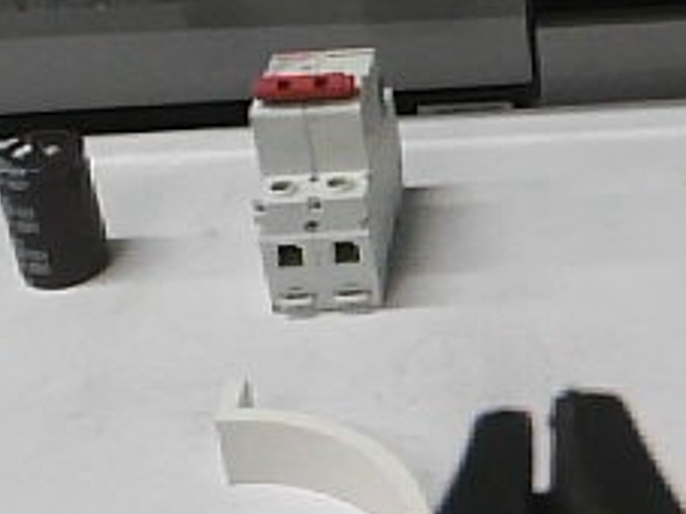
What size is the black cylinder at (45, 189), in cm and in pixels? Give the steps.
Real size ≈ 5.2 cm
Opposite edges: (31, 135), (70, 284)
Size in pixels = √((70 - 31)² + (284 - 135)²) = 154 px
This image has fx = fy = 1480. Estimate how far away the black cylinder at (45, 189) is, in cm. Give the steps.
Depth = focal length × real size / size in pixels = 1480 × 5.2 / 154 = 50.0 cm
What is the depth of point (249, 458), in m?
0.405
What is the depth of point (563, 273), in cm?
48.7
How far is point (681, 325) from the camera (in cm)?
45.6
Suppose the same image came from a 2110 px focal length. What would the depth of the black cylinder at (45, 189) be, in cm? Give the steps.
Depth = focal length × real size / size in pixels = 2110 × 5.2 / 154 = 71.2 cm
